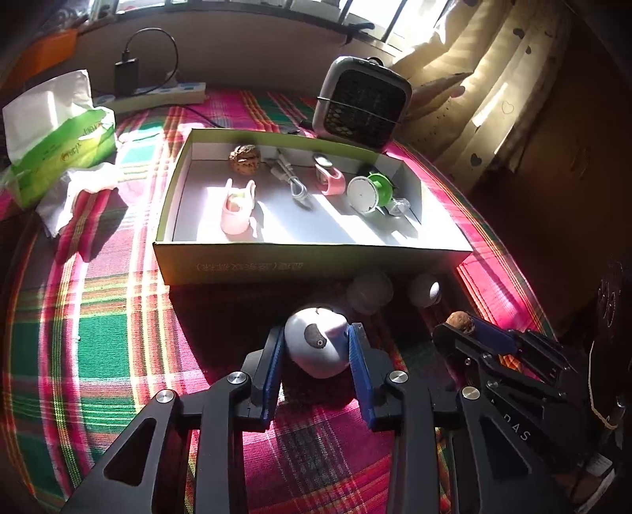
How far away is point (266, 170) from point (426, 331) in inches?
7.80

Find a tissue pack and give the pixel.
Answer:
(59,138)

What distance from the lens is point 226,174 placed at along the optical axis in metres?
0.195

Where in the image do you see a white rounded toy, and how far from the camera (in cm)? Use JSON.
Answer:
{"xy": [316, 348], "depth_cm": 10.9}

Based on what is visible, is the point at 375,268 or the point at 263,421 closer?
the point at 263,421

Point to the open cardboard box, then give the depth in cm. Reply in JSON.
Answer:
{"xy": [308, 265], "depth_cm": 13.8}

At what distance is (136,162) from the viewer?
0.175 metres

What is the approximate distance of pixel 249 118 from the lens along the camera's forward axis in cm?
30.0

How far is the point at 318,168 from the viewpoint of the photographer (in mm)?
213

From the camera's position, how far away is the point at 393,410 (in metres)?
0.065

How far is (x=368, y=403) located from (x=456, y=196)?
41.1 centimetres

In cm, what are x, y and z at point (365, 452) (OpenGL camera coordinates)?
(2.7, -9.8, -10.1)

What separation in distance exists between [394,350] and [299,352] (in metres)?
0.071

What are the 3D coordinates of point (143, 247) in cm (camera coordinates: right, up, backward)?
(-11.3, 1.4, -13.1)

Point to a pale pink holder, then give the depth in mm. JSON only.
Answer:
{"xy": [237, 206], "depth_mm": 158}

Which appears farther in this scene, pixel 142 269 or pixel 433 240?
pixel 433 240

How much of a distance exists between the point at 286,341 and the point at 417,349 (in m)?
0.095

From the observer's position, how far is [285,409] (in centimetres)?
10.6

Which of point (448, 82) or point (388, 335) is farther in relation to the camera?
point (448, 82)

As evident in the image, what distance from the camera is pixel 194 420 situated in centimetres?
6.1

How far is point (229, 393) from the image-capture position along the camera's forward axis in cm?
6.8
